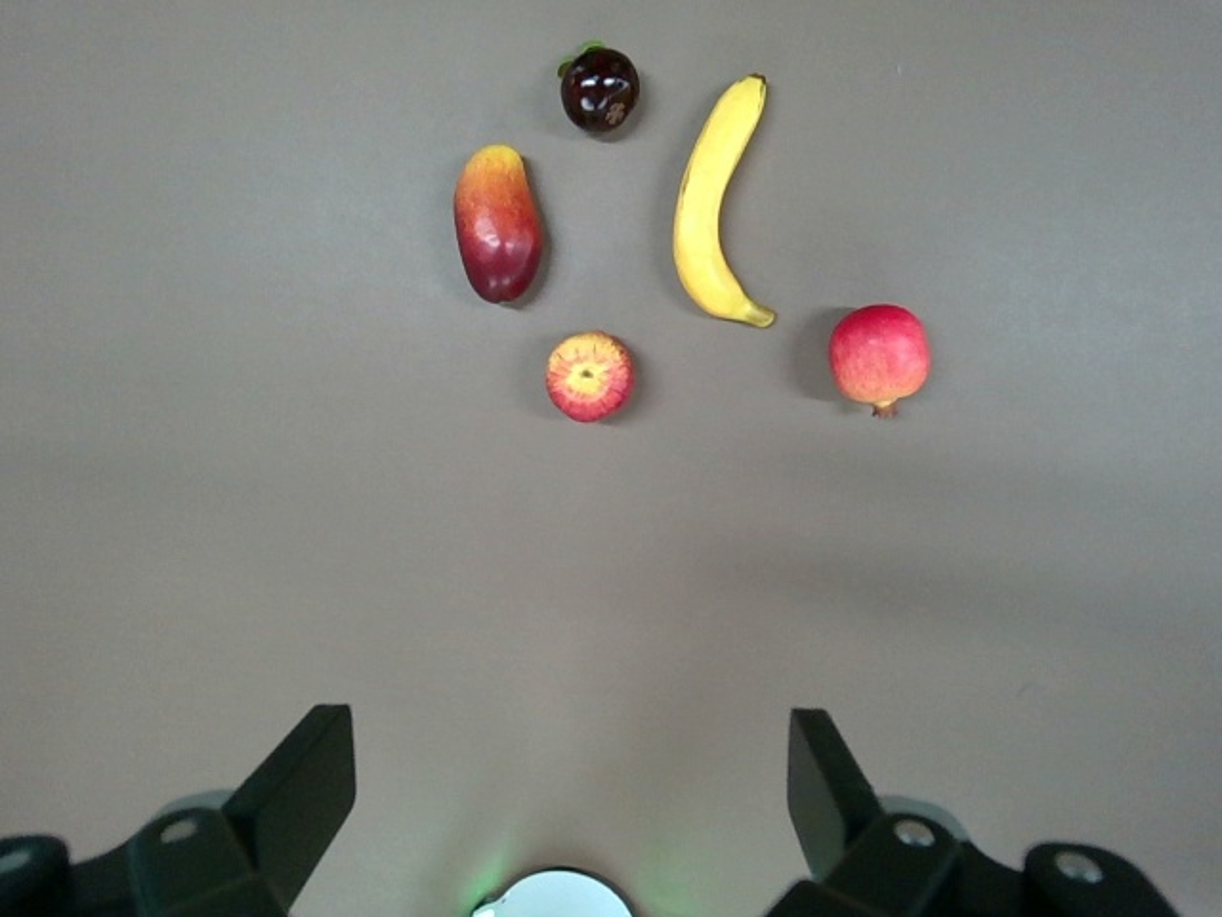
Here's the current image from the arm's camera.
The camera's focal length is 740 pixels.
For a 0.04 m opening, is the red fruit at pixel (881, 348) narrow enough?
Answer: No
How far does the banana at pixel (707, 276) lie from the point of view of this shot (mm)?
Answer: 586 mm
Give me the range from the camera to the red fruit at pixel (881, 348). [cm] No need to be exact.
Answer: 55 cm
